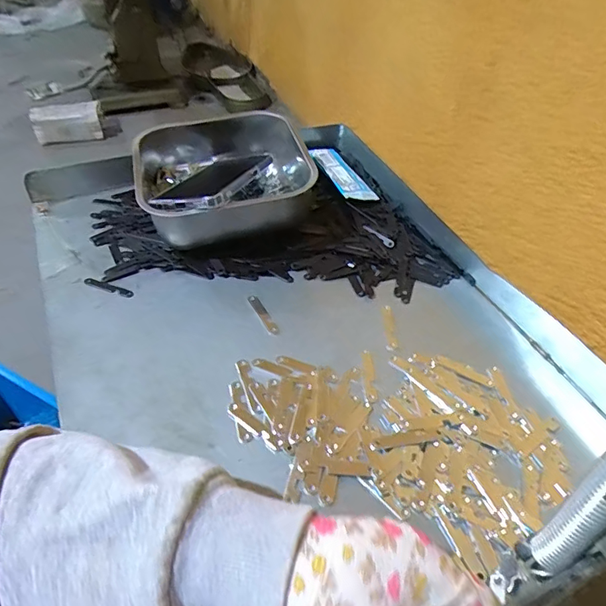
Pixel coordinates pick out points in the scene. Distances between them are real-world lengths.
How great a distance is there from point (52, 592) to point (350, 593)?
5.60 inches

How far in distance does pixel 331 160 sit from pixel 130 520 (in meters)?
0.488

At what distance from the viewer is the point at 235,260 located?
1.653ft

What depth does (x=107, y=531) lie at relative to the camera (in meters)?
0.236

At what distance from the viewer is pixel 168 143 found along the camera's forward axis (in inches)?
22.47

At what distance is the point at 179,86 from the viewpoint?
2.475 metres

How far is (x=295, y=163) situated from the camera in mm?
587

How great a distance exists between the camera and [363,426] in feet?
1.234

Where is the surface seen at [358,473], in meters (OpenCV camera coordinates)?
(0.039, 0.120, 0.348)

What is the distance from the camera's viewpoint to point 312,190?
1.871ft

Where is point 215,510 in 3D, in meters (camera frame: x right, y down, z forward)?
(-0.043, 0.102, 0.240)

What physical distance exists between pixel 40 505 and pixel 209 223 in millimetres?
293

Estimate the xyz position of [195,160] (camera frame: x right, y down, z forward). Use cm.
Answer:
(-12.8, -17.0, 58.5)

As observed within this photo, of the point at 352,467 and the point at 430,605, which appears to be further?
the point at 352,467

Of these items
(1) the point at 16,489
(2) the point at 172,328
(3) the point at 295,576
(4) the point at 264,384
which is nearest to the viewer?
(3) the point at 295,576

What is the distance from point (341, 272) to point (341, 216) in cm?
8.5

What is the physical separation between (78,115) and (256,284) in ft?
6.631

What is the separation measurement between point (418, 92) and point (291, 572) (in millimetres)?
1408

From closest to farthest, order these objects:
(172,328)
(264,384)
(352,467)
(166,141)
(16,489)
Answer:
1. (16,489)
2. (352,467)
3. (264,384)
4. (172,328)
5. (166,141)

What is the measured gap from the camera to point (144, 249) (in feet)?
1.685

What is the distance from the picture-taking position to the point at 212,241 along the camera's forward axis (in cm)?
50.1

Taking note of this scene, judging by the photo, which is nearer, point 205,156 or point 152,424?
point 152,424

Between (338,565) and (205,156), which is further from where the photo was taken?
(205,156)
